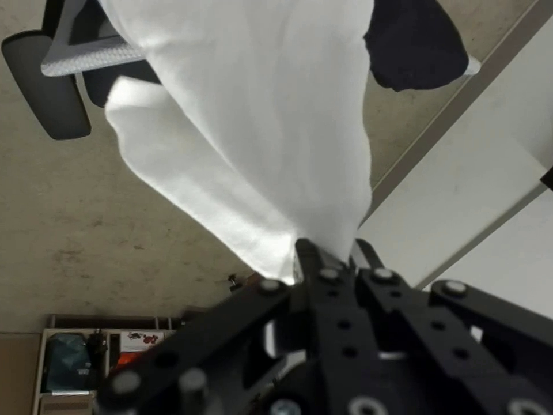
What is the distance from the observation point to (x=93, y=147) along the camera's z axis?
169.3cm

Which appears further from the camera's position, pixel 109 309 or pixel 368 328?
pixel 109 309

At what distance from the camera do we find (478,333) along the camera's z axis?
0.116 m

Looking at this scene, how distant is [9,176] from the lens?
1.695 m

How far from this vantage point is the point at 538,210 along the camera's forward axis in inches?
62.12

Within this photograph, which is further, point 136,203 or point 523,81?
point 136,203

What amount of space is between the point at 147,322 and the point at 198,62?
114.96 inches

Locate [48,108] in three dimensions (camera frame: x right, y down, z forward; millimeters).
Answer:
(-459, -199, 823)

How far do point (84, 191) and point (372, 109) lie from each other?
1326 mm

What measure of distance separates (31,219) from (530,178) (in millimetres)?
2091

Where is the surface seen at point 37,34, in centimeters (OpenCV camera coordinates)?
(-42.2, -30.5, 72.0)

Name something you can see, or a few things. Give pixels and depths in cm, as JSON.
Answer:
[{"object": "backrest", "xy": [95, 57], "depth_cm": 31.7}]

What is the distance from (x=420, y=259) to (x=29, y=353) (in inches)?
92.97

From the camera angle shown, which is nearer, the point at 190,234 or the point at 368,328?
the point at 368,328

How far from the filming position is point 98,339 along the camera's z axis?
254.4 cm

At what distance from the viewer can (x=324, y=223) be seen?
154mm

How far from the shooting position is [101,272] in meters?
2.343

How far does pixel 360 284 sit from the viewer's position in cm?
13.3
